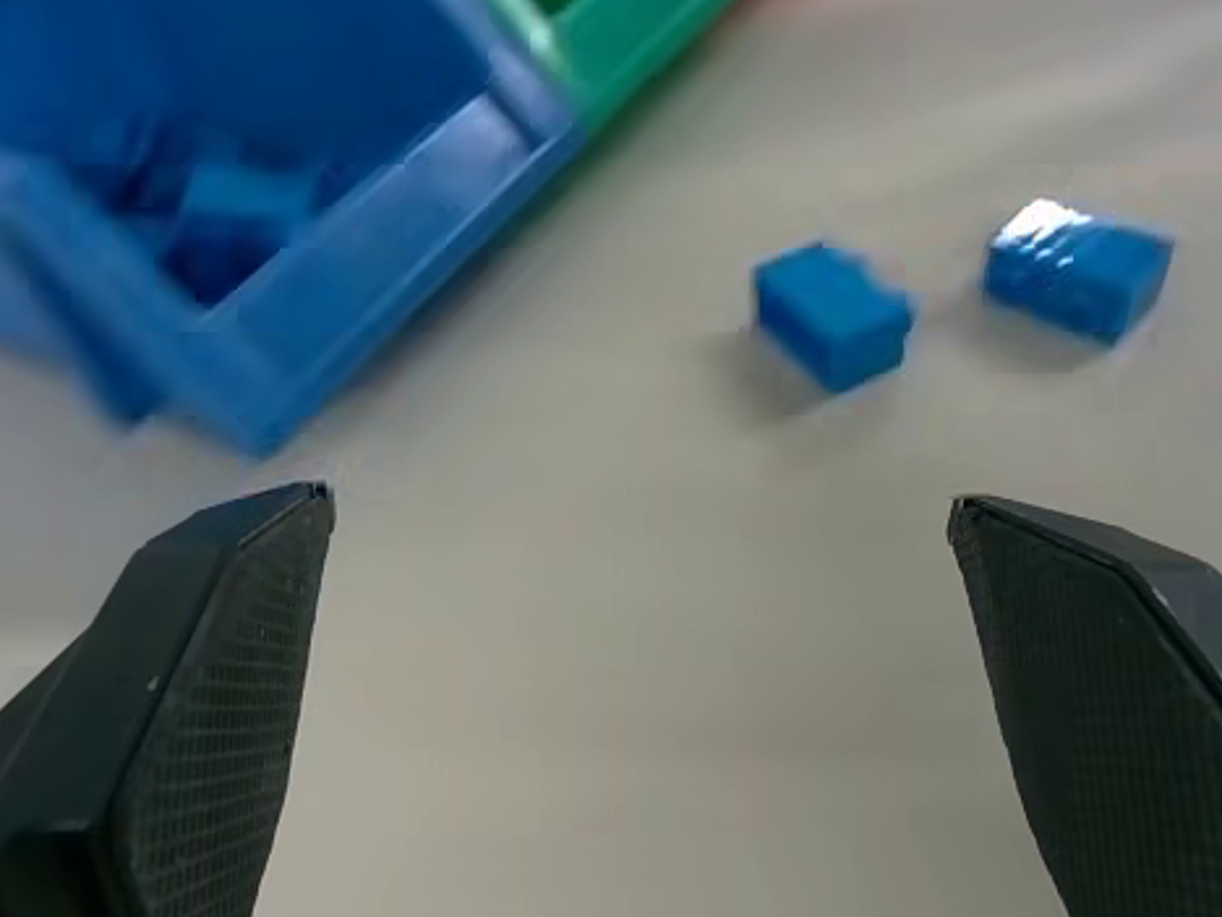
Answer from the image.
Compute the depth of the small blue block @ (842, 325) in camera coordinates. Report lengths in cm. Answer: 21.7 cm.
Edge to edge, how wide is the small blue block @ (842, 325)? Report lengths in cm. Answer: 2.5 cm.
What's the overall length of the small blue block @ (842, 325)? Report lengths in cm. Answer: 3.6 cm.
